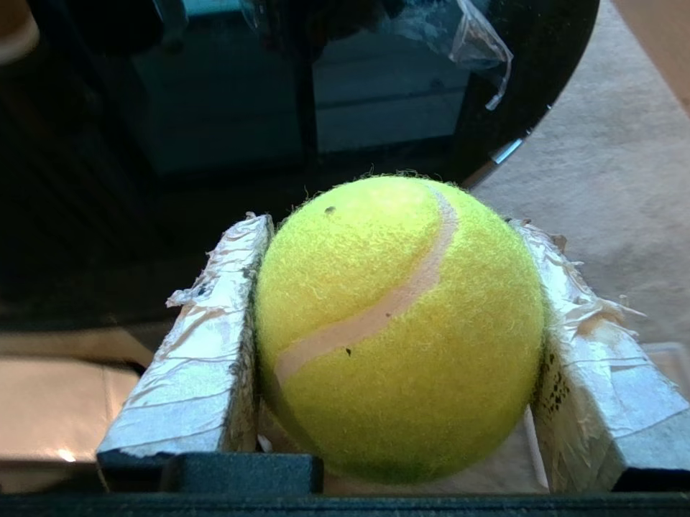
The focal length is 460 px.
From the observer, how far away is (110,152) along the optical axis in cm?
34.4

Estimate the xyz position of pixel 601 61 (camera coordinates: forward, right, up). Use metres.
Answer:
(1.006, 0.566, 0.435)

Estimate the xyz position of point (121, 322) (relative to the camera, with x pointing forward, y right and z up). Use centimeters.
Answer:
(28.3, -13.7, -4.0)

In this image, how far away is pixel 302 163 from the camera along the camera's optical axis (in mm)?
343

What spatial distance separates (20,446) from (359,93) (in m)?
0.446

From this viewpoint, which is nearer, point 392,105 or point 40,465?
point 392,105

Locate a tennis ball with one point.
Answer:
[397,327]

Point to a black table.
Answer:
[103,180]

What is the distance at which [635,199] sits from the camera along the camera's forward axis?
850mm

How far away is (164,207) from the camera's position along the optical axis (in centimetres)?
32.5

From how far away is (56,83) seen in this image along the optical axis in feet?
1.219

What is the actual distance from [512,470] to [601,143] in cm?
64.9

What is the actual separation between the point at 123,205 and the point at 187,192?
45 mm

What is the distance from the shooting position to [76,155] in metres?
0.343

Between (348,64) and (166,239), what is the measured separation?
0.675 feet

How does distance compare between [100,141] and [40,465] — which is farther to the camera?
[40,465]

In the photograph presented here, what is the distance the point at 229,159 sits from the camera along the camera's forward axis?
34.3 centimetres

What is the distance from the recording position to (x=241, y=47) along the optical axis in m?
0.392
